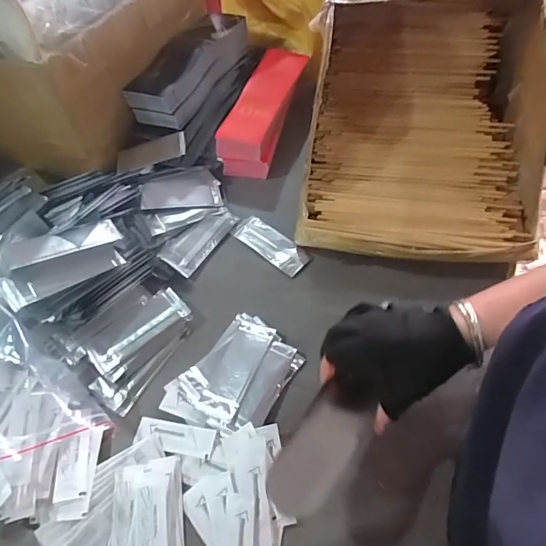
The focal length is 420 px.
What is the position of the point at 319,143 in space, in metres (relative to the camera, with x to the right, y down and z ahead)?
(0.072, -0.201, 0.650)

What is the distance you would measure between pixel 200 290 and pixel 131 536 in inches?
11.21

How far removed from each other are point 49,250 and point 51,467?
9.27 inches

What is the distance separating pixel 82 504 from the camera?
1.362 feet

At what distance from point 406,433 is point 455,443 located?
0.05 meters

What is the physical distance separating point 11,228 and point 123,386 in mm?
271

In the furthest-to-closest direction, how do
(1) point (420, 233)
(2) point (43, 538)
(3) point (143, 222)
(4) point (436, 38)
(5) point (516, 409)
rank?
1. (4) point (436, 38)
2. (3) point (143, 222)
3. (1) point (420, 233)
4. (2) point (43, 538)
5. (5) point (516, 409)

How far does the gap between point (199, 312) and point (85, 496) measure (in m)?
0.23

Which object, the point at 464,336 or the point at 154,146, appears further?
the point at 154,146

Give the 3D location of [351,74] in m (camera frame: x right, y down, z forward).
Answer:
(0.128, -0.323, 0.680)

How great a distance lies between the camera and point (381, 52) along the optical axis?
68.3 centimetres

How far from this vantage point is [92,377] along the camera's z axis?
500 millimetres

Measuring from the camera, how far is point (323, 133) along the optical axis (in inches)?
26.11

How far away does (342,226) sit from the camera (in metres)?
0.55

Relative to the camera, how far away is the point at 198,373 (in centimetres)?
49.1

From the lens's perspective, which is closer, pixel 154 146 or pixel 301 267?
pixel 301 267

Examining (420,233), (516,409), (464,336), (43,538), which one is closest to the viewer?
(516,409)

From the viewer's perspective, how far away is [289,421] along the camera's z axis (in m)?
0.46

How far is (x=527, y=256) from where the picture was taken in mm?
526

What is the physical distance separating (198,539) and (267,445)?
0.11 metres

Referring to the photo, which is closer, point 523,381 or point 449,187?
point 523,381

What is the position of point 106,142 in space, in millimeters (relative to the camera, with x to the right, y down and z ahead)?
(-266, -208, 667)

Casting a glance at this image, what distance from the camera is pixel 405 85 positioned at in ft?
2.19
